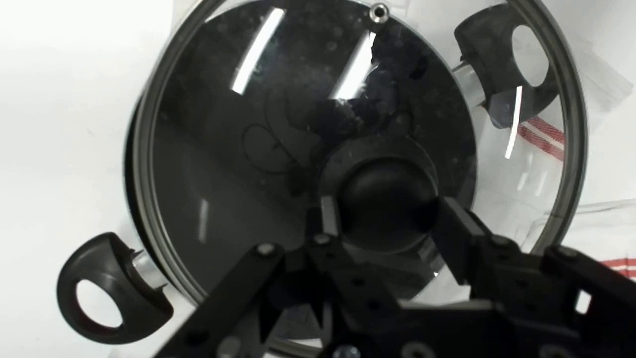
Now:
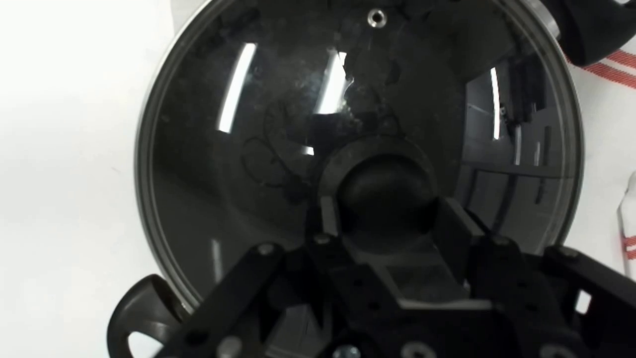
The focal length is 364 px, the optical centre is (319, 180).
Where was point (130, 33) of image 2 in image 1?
[130, 14]
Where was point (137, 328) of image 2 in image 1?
[87, 277]
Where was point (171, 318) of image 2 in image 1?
[120, 273]
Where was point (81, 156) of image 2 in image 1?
[59, 115]
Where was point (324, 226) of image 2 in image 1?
on the gripper
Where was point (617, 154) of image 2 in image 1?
[526, 203]
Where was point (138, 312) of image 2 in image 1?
[91, 263]
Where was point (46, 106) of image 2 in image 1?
[35, 62]
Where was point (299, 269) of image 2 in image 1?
on the gripper
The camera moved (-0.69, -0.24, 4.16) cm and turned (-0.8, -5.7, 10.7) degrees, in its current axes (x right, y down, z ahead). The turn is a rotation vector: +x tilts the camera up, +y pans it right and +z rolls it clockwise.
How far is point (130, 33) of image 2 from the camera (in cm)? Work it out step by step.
Match in image 1: (130, 14)
Lens distortion: small
With the camera's turn undone = (130, 14) rotated by (0.8, 5.7, -10.7) degrees = (147, 49)
Shift in x = 147 - 130 = 17 px
Pixels from centre = 147 - 319 = -172 px
Depth = (focal length * move right - pixels from centre * move ahead) / shift = (364 * (-0.69) - (-172) * 4.16) / 17 = (-251.16 - (-715.52)) / 17 = 464.36 / 17 = 27.3 cm
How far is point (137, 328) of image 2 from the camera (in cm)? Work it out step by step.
Match in image 1: (87, 277)
Lens distortion: small
With the camera's turn undone = (87, 277) rotated by (0.8, 5.7, -10.7) degrees = (155, 302)
Shift in y = 302 - 328 = -26 px
Pixels from centre = 302 - 180 = 122 px
Depth = (focal length * move down - pixels from centre * move ahead) / shift = (364 * (-0.24) - 122 * 4.16) / (-26) = (-87.36 - 507.52) / (-26) = -594.88 / (-26) = 22.9 cm
